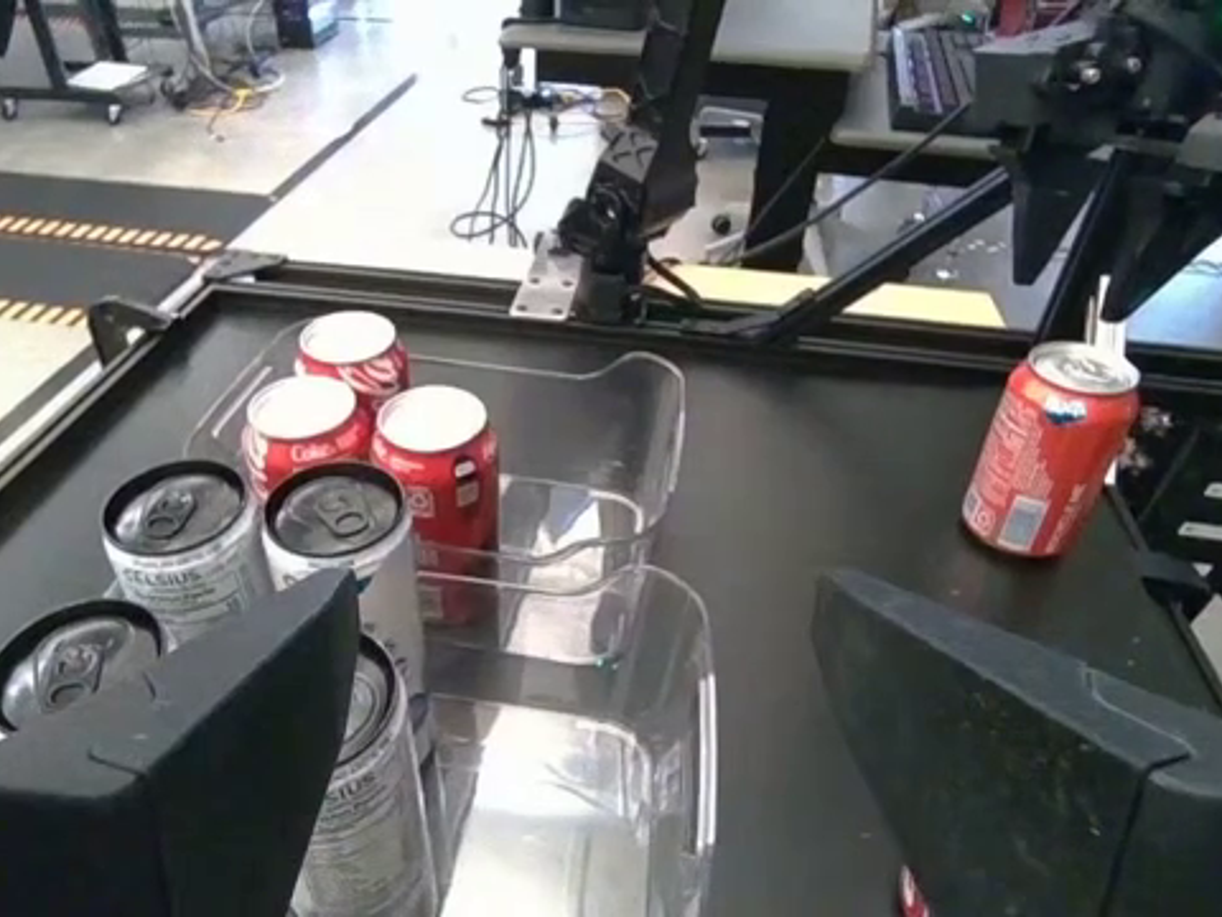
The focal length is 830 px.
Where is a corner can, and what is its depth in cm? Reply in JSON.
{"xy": [1047, 457], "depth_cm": 47.3}
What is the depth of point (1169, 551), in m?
0.74
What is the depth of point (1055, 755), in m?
0.07
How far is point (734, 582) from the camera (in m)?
0.51
